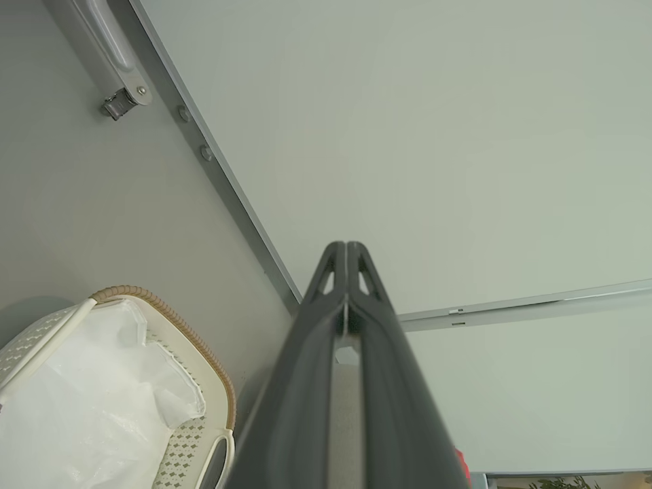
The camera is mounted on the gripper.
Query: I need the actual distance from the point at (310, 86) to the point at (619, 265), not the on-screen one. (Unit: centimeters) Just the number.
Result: 77
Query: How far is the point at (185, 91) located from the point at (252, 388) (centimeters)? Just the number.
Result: 67
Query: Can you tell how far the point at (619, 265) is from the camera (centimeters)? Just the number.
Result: 69
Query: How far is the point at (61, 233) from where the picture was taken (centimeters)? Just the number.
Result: 49
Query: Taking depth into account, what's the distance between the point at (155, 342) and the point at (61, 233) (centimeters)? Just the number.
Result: 22
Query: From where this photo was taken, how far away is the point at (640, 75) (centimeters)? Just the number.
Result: 51
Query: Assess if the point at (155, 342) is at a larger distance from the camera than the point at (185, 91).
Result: no
